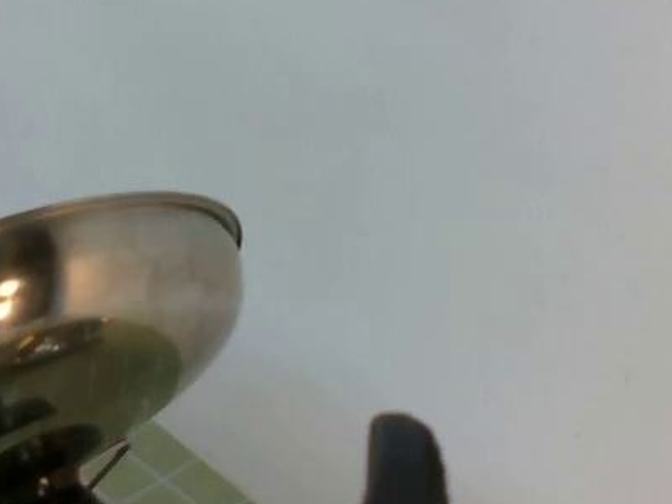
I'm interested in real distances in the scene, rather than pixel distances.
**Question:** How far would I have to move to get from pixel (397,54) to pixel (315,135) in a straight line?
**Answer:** approximately 71 mm

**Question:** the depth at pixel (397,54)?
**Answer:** approximately 494 mm

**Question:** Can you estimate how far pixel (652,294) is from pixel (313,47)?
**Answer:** approximately 203 mm

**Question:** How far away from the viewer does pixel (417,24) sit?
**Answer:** approximately 481 mm

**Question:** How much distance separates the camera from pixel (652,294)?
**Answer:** approximately 460 mm

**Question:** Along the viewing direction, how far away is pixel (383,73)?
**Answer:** approximately 503 mm

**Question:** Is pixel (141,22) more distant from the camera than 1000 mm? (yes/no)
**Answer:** no

